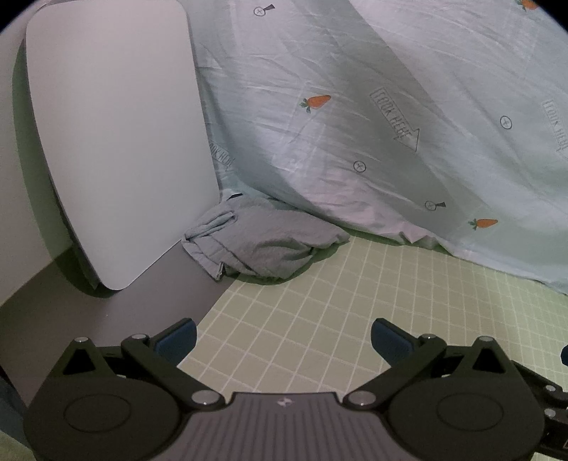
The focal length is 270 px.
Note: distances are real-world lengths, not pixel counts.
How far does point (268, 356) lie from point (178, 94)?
1.792 ft

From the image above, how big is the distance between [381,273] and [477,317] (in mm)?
226

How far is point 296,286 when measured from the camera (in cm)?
47.5

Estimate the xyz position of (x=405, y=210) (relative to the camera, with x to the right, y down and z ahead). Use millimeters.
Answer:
(281, -102, 579)

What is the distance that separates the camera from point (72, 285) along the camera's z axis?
0.432 metres

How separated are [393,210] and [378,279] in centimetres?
19.8

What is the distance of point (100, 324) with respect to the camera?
14.86 inches

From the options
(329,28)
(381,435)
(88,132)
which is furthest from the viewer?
(329,28)

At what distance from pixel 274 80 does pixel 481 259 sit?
652mm

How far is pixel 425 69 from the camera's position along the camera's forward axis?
14.57 inches

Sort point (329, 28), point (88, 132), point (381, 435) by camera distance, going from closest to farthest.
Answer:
point (381, 435)
point (88, 132)
point (329, 28)

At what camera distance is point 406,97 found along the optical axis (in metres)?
0.426

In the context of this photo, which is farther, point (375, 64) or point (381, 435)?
point (375, 64)

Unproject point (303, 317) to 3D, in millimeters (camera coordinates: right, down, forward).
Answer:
(27, 104, 422)

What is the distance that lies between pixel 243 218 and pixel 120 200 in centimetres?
27.9

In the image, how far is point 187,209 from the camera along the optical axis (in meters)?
0.577

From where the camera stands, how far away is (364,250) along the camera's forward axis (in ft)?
1.833

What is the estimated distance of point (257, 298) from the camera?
450 millimetres

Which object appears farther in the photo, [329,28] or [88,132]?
[329,28]

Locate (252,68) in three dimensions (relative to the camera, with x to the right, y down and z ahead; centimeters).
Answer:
(-7.5, -41.2, 47.9)

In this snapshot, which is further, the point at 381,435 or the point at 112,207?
the point at 112,207

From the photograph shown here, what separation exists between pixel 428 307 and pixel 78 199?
64.6cm

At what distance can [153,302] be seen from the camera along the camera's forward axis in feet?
1.405
